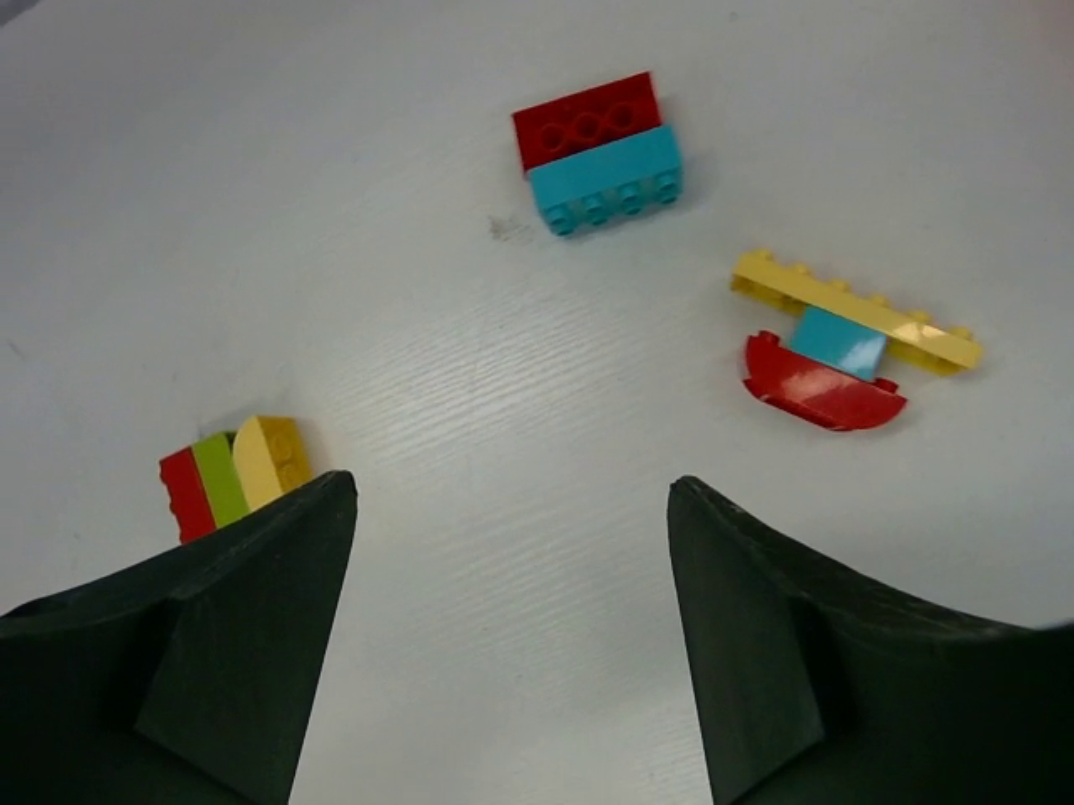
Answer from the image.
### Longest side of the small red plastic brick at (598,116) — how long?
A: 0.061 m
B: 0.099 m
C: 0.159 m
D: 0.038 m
A

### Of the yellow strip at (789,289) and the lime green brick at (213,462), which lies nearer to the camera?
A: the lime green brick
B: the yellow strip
B

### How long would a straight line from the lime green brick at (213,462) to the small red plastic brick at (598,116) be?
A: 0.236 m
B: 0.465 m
A

